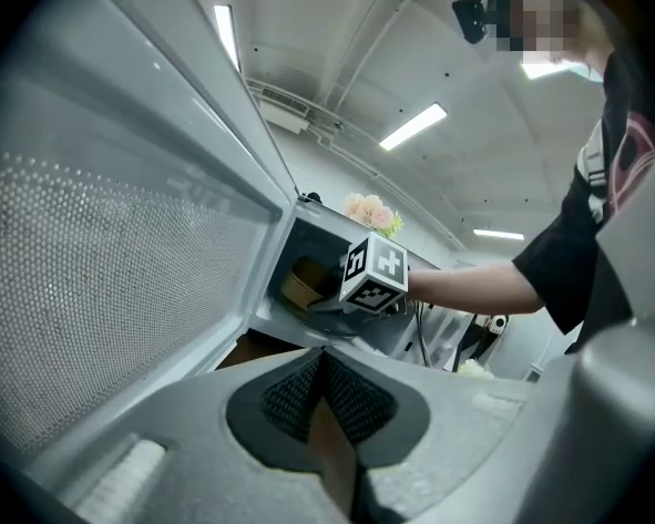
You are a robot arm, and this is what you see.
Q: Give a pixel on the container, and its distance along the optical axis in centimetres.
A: (300,285), 32.8 centimeters
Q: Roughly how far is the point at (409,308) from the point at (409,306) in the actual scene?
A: Roughly 0.5 centimeters.
